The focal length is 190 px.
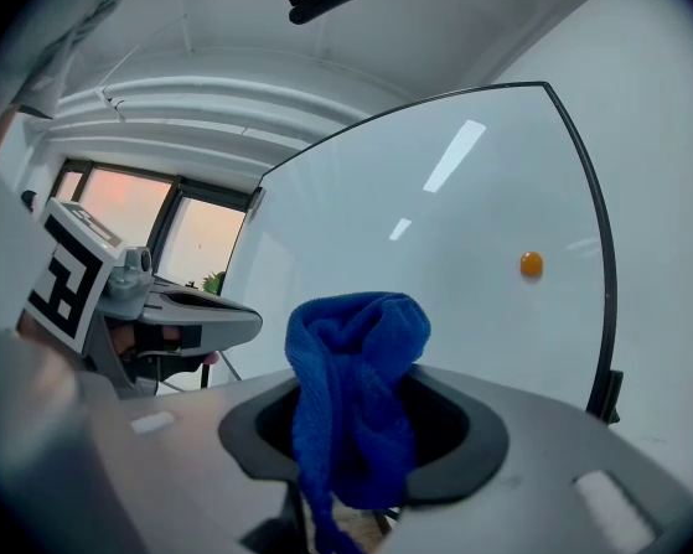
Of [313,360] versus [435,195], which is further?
[435,195]

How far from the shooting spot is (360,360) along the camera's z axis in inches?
3.41

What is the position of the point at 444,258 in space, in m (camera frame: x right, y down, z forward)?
(0.143, -0.027, 0.252)

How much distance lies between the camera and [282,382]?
7.9cm

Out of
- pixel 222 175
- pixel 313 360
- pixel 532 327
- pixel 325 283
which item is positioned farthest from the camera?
pixel 222 175

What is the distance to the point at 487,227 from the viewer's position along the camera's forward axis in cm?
22.0

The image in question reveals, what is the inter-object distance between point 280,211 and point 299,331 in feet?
2.073

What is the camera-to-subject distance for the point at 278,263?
0.538 metres

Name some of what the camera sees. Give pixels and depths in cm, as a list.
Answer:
- cloth (356, 389): 8.0 cm

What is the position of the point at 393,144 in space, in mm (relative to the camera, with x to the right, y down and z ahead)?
(106, -314, 377)

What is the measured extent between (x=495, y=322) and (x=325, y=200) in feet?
1.492

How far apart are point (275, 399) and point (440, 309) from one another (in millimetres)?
235

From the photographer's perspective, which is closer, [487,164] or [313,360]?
[313,360]

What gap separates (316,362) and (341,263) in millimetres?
306

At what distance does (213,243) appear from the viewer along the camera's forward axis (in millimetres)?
1326

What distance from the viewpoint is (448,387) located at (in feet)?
0.224

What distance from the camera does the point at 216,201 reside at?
129.2 cm

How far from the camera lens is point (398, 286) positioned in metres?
0.289
